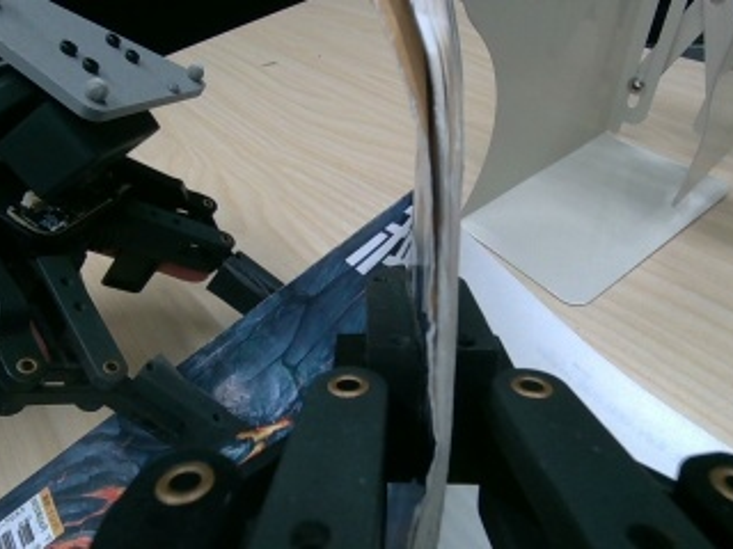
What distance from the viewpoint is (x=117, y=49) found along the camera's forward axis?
0.162 m

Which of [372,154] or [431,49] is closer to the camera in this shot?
[431,49]

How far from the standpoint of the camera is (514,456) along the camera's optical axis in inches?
2.46

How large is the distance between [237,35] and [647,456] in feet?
1.691

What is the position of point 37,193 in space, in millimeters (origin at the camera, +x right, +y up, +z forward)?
(-100, 25, 151)

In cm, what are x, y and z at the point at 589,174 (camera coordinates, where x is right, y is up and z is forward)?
(13.7, 6.1, 30.4)

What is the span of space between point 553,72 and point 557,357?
15.2cm

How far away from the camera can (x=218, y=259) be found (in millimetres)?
222

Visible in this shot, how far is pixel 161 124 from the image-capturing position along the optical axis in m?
0.397

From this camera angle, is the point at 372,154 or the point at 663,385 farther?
the point at 372,154

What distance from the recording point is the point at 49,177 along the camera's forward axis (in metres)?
0.149

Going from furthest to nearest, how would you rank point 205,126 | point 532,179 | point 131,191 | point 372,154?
1. point 205,126
2. point 372,154
3. point 532,179
4. point 131,191

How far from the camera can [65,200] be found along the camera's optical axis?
0.562 ft

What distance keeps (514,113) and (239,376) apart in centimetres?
19.3

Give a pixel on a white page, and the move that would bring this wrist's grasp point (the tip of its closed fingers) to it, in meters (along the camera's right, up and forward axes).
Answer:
[557, 353], offset (0.076, -0.029, 0.108)

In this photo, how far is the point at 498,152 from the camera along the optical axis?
0.899 ft

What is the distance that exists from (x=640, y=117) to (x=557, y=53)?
0.090 metres

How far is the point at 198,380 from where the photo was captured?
8.68 inches
